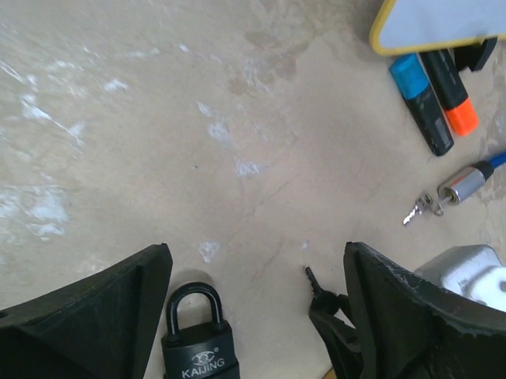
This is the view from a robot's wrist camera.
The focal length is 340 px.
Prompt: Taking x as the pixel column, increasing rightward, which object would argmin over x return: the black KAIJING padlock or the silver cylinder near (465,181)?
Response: the black KAIJING padlock

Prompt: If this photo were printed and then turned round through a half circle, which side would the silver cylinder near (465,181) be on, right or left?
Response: left

